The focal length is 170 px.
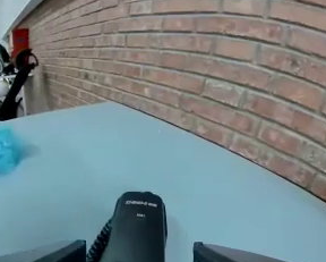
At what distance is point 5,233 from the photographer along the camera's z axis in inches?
5.41

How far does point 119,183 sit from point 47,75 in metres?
1.518

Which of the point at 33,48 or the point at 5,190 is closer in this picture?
the point at 5,190

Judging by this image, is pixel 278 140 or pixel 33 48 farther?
pixel 33 48

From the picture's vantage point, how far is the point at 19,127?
395mm

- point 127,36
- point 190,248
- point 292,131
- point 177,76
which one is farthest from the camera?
point 127,36

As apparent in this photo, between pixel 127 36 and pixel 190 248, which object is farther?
pixel 127 36

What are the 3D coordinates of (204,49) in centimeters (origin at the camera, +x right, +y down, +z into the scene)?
(11.8, -23.0, 47.0)

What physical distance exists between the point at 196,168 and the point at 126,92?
0.473 meters

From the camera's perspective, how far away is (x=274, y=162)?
0.403 m

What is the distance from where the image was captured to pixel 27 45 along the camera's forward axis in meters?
1.578

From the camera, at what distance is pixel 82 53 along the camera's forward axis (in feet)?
2.848

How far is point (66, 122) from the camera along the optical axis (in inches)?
18.49

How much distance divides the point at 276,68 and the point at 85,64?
87.2 cm

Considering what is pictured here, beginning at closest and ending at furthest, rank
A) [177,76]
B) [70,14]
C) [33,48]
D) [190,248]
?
[190,248] → [177,76] → [70,14] → [33,48]

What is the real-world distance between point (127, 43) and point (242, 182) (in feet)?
2.052

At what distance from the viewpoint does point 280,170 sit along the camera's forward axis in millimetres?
396

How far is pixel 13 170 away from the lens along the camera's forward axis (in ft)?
0.792

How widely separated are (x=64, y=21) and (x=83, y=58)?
376 mm

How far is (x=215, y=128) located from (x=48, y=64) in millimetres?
1479

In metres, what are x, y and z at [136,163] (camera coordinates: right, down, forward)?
(-0.054, 0.066, 0.339)

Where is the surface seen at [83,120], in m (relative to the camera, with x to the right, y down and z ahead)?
(-0.248, -0.037, 0.501)

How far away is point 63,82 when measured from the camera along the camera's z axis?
108.3 centimetres
